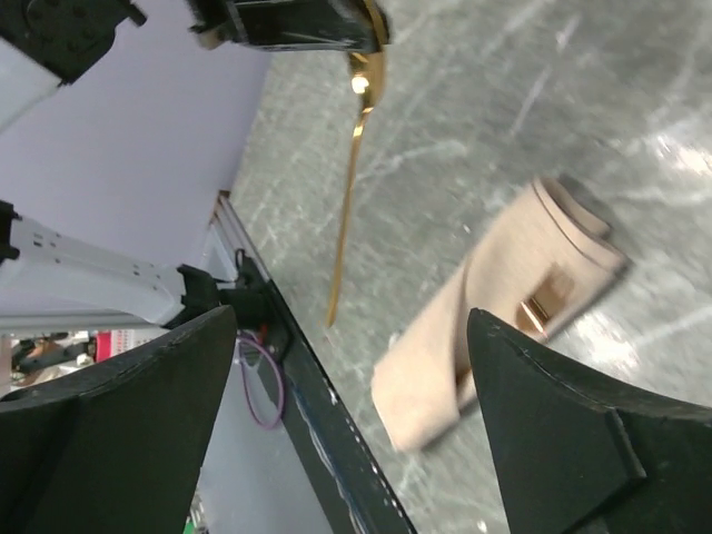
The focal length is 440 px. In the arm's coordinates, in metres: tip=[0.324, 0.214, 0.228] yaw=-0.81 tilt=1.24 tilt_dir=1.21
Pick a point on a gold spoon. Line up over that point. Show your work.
Gold spoon: at (367, 67)
Spot straight below the gripper: (620, 323)
Error right in the picture ≈ -0.032 m
Error up in the picture ≈ 0.123 m
Picture right, in the arm's axes = (cos(yaw), sin(yaw)) = (cos(-0.81), sin(-0.81)) = (0.689, -0.724)
Picture up, in the arm's axes = (-sin(yaw), cos(yaw)) = (0.724, 0.689)
Move = error right × picture right + error up × picture up = -0.032 × (0.689, -0.724) + 0.123 × (0.724, 0.689) = (0.067, 0.108) m
Target = tip + move = (0.324, 0.214) + (0.067, 0.108) = (0.391, 0.322) m
Distance to move = √(0.067² + 0.108²) = 0.127 m
Already lined up (within 0.02 m)? 0.127 ≥ 0.02, so no
